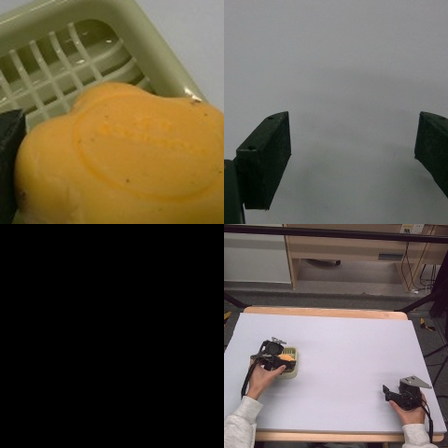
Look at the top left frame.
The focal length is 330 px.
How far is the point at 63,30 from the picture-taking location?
136 mm

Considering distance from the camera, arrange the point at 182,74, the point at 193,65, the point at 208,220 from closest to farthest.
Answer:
the point at 208,220 → the point at 182,74 → the point at 193,65

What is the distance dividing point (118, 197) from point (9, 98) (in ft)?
0.27

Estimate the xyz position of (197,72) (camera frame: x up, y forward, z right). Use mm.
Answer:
(19, 157, 41)

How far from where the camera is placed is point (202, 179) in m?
0.07

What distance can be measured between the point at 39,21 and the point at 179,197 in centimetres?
9.2

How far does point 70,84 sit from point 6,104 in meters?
0.03

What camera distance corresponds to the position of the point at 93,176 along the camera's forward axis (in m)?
0.07

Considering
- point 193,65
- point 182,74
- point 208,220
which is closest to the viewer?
point 208,220

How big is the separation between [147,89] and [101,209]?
77 millimetres

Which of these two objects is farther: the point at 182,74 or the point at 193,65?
the point at 193,65

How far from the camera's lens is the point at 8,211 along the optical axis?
0.08 metres

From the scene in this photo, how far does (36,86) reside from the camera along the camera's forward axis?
0.431ft

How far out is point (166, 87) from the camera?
0.12 meters

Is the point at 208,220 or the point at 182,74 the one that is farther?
the point at 182,74

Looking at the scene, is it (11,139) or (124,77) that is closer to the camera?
(11,139)

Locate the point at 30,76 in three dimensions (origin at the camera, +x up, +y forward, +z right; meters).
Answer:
(0.015, 0.134, -0.034)

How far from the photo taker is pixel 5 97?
12.9 cm

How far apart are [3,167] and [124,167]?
0.03 m

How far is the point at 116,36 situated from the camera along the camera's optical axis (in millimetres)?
137

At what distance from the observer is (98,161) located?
6.8 cm

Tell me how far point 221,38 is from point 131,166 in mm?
119

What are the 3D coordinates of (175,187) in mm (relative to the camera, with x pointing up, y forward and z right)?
(-15, 65, 12)
